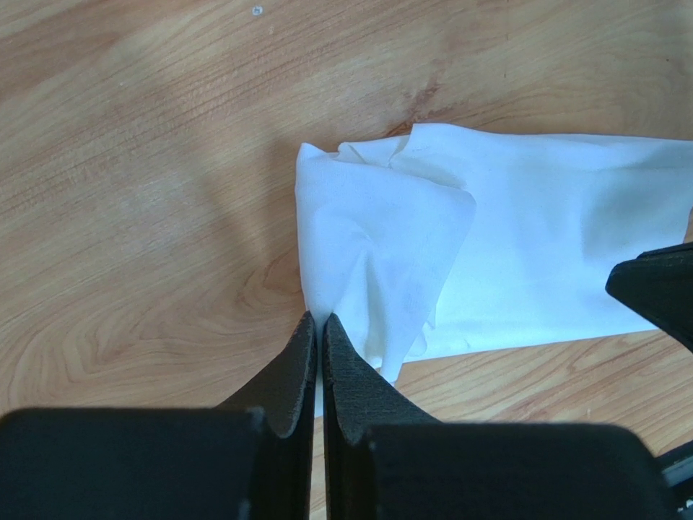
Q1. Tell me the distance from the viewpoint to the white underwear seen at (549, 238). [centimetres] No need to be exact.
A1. 18 centimetres

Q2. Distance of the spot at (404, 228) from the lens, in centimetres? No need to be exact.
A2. 16 centimetres

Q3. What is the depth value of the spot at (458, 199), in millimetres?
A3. 162 millimetres

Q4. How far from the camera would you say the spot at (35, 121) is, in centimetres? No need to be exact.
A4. 14 centimetres

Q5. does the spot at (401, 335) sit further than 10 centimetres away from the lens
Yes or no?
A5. yes

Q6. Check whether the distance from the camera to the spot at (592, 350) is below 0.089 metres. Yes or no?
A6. no

